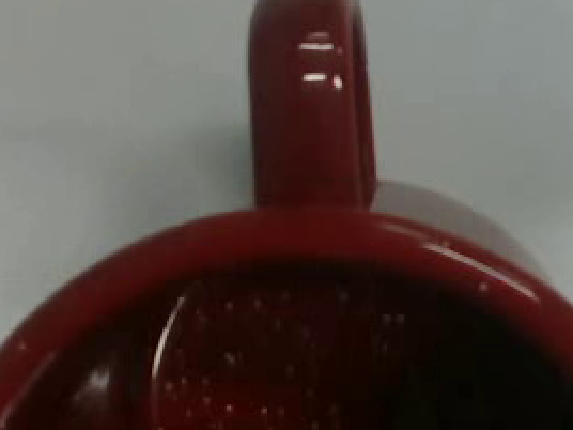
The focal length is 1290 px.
the spot at pixel (x=435, y=356) observed depth ... 191 mm
farther object (the spot at pixel (x=311, y=103) | the spot at pixel (x=217, y=157)) ... the spot at pixel (x=217, y=157)
distance from the spot at pixel (x=221, y=343) to the spot at pixel (x=217, y=157) ... 90 mm
the spot at pixel (x=368, y=343) distance to camera ... 193 mm
the spot at pixel (x=527, y=204) range from camera ... 267 mm
